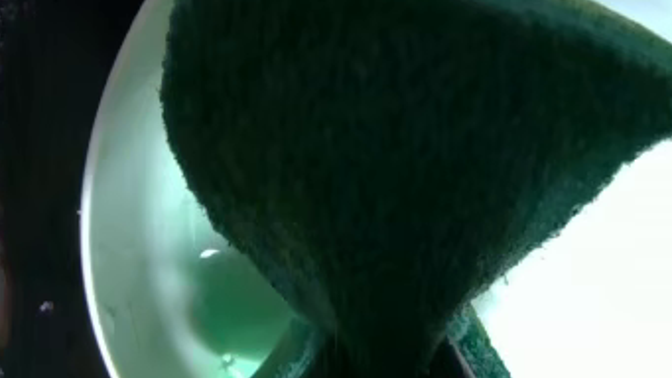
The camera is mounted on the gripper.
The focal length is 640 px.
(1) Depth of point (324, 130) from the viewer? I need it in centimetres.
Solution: 7.6
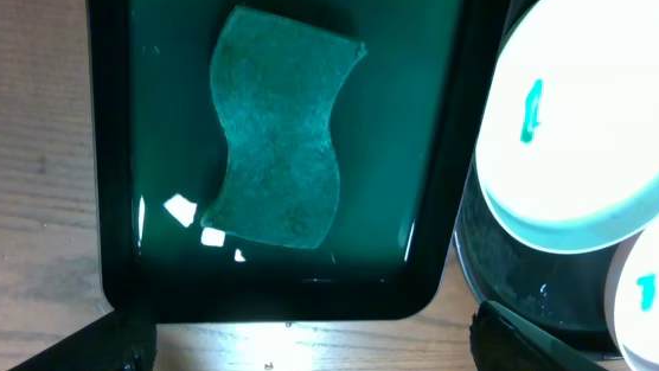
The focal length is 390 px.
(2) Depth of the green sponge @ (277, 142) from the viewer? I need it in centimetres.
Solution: 19.3
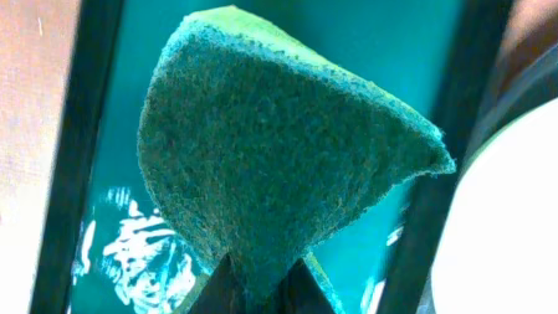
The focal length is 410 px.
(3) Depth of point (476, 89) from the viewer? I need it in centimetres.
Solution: 20.1
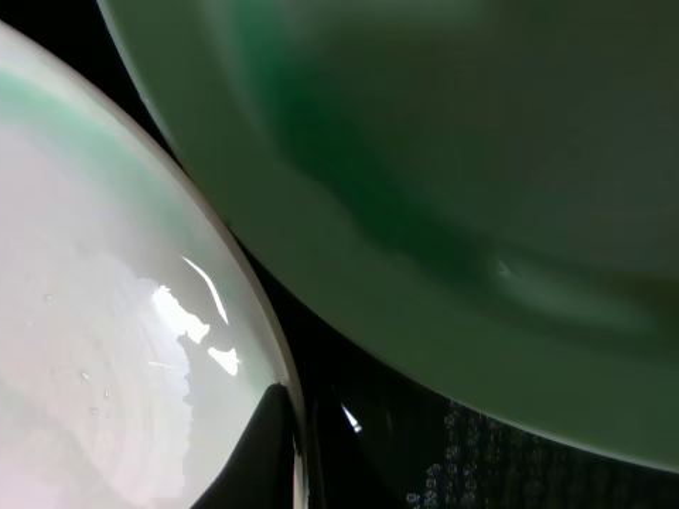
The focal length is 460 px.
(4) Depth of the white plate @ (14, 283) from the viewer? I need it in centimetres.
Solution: 10.0
